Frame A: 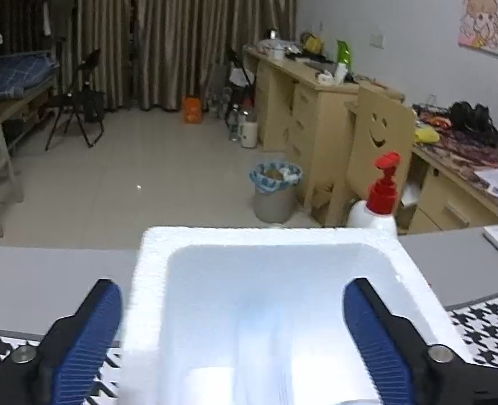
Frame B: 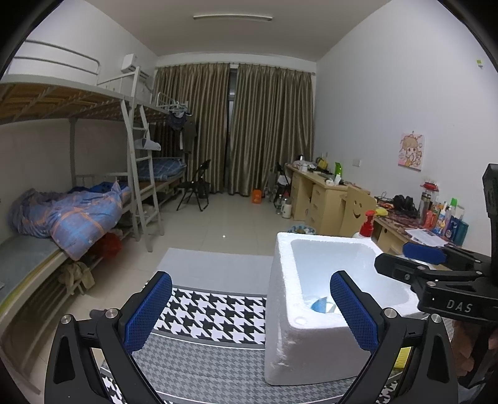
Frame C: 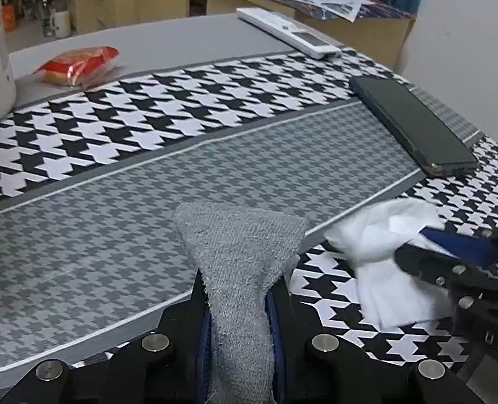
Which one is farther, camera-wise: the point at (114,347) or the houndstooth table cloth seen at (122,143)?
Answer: houndstooth table cloth seen at (122,143)
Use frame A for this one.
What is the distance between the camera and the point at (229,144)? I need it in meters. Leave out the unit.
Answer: 2.87
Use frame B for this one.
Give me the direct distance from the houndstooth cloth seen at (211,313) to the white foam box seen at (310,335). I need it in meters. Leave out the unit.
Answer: 0.23
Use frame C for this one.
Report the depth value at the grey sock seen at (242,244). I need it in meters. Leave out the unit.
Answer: 0.12
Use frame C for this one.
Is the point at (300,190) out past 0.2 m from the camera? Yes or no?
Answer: yes
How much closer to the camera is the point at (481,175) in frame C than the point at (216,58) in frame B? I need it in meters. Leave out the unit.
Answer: 2.56
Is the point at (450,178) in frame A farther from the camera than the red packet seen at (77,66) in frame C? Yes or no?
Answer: yes
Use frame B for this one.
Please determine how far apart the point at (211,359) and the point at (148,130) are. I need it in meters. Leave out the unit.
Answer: 2.04
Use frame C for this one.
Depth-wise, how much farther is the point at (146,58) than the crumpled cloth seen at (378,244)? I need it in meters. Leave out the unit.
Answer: 0.16
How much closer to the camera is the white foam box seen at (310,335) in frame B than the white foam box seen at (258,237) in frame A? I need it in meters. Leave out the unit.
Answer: 0.09
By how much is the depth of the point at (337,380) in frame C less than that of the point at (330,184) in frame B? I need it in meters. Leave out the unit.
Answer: 1.69
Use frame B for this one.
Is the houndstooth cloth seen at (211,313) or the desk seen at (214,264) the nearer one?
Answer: houndstooth cloth
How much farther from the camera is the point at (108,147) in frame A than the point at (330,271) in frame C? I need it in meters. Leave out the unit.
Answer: 2.42
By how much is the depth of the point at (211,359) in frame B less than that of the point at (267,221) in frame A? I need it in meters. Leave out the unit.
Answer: 1.67
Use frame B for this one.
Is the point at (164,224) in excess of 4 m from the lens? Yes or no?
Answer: no
